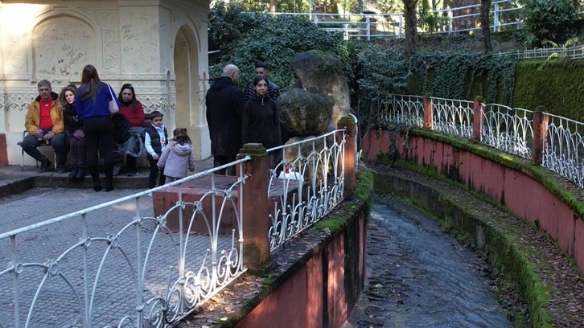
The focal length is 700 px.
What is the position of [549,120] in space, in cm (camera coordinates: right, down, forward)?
(417, -70, 1117)

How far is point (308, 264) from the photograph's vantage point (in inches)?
270

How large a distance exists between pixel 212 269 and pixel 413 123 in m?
14.6

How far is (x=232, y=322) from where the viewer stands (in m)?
4.94

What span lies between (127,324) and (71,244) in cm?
279

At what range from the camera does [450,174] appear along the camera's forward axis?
15896 millimetres

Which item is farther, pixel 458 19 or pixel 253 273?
pixel 458 19

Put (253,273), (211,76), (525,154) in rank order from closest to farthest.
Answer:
(253,273), (525,154), (211,76)

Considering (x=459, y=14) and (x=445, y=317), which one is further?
(x=459, y=14)

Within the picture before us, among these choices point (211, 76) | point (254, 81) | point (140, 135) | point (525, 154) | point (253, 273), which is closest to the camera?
point (253, 273)

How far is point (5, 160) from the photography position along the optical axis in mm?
11086

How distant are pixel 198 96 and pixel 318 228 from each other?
6323 mm

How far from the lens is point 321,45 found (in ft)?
74.7

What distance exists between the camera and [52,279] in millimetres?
5848

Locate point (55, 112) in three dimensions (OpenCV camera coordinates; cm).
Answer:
(-347, -75, 1048)

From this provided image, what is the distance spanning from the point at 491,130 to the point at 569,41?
852 cm

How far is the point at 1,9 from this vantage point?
1108 cm

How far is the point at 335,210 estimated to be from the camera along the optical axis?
28.5 ft

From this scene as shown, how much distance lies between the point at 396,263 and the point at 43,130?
581cm

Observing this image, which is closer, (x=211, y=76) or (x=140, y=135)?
(x=140, y=135)

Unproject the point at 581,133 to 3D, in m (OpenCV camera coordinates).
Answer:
(5.74, -0.61, 13.68)

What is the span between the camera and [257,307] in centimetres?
550

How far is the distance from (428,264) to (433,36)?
19.2m
